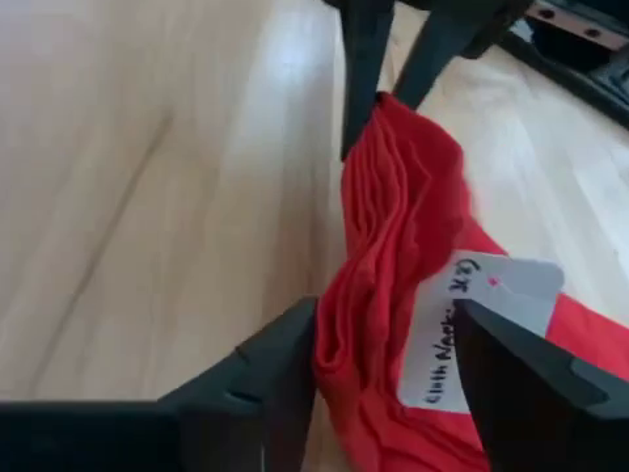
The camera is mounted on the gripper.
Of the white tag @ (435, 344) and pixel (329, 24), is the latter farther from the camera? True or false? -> true
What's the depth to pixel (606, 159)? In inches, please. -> 16.5in
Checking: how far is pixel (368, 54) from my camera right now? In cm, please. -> 14.6cm
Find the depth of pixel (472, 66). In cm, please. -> 39.0cm
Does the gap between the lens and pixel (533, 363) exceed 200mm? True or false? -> false
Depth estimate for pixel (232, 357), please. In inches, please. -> 2.8in
